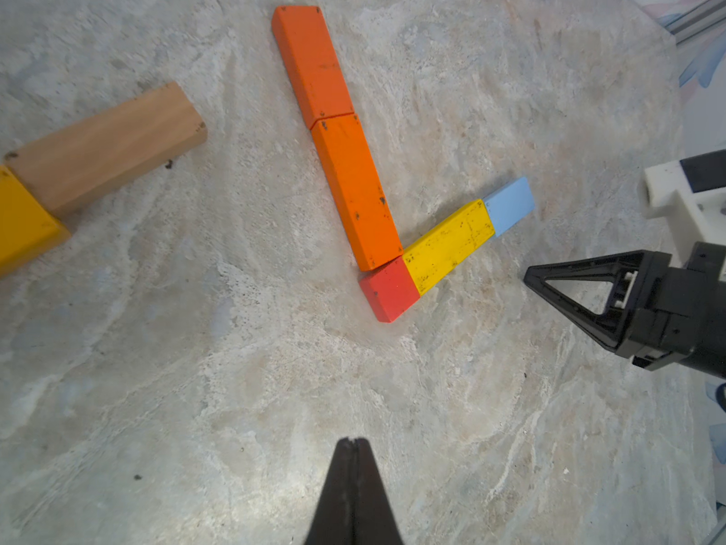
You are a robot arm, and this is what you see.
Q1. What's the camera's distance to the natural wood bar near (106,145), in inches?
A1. about 5.1 inches

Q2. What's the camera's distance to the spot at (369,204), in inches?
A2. about 7.6 inches

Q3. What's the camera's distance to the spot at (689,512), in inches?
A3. about 16.6 inches

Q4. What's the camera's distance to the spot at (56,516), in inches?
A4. about 4.9 inches

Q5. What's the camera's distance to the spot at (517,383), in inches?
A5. about 10.6 inches

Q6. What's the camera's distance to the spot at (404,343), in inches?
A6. about 8.5 inches

